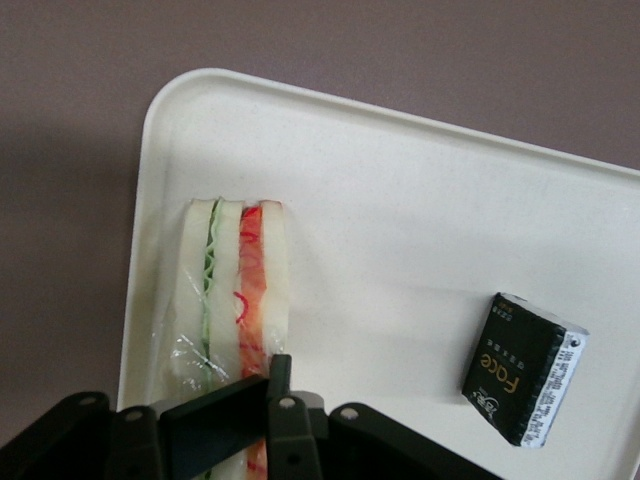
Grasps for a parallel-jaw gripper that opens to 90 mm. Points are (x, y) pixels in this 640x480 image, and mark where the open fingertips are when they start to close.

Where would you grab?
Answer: [[486, 424], [541, 297]]

